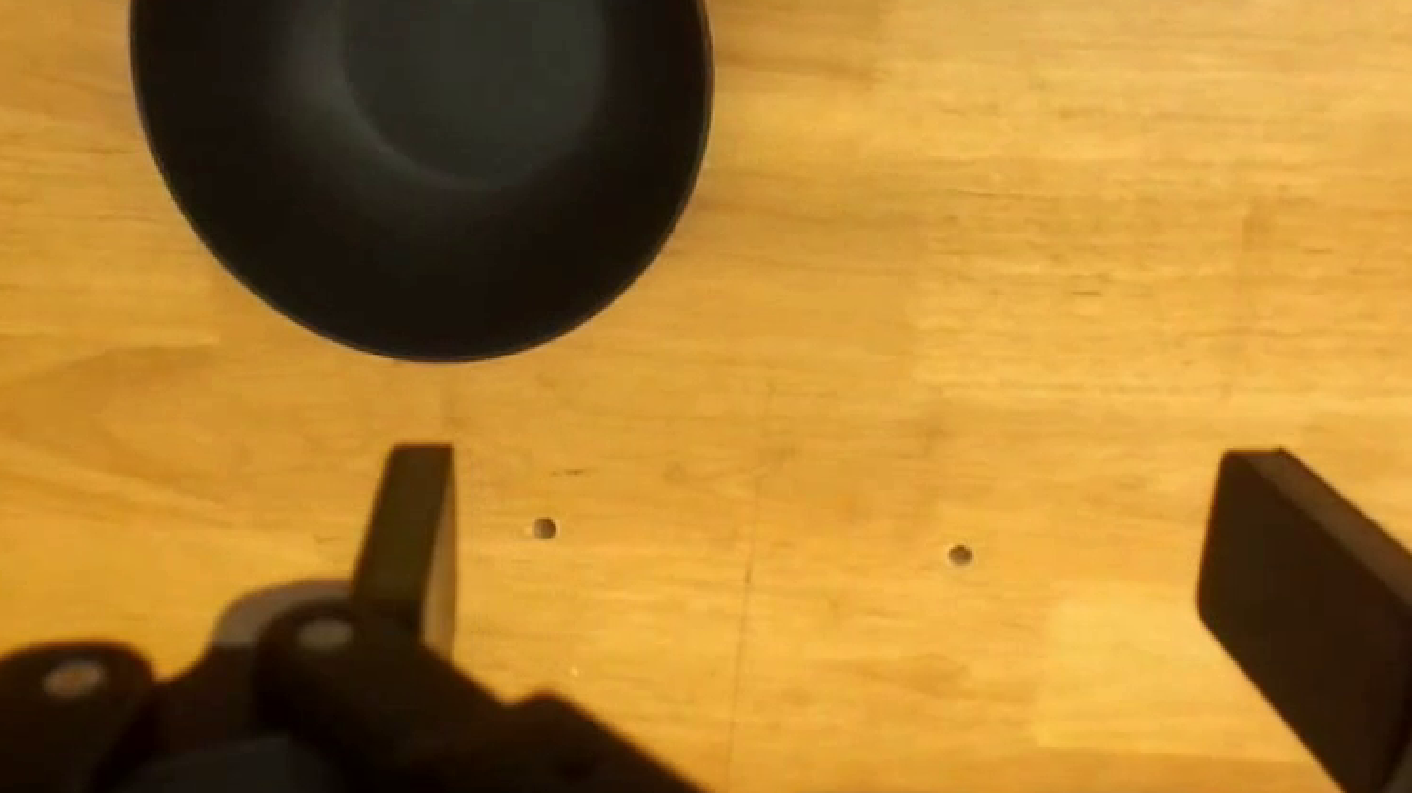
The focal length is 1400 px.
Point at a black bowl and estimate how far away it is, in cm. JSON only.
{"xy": [422, 67], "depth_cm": 47.1}
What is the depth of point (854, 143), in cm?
48.1
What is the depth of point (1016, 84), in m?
0.471
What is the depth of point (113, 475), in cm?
53.8
